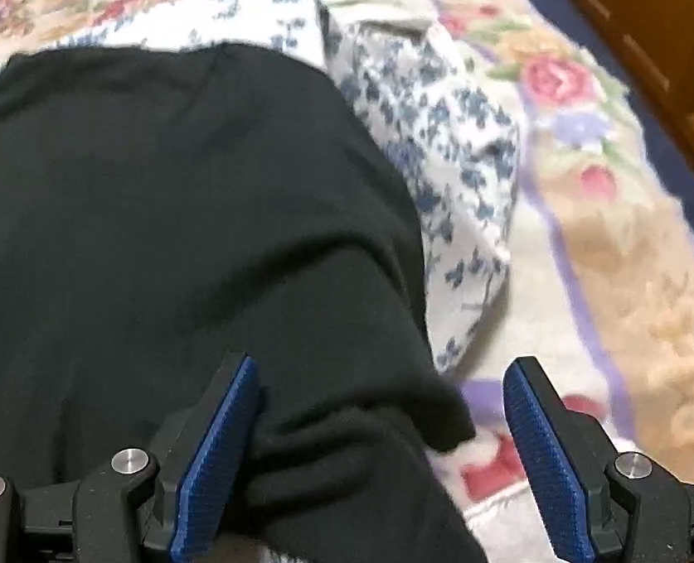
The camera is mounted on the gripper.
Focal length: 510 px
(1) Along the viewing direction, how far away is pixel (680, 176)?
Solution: I'd say 49.1 centimeters.
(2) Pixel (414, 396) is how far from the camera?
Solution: Roughly 13.4 centimeters.
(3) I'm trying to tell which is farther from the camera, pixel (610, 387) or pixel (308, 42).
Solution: Pixel (610, 387) is the farther one.
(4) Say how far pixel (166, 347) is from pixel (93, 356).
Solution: 2.5 centimeters
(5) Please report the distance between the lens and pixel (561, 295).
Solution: The camera is 41.7 centimeters from pixel (561, 295).
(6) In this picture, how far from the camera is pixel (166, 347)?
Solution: The camera is 14.2 centimeters from pixel (166, 347).
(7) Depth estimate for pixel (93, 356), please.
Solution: 14.1 centimeters.
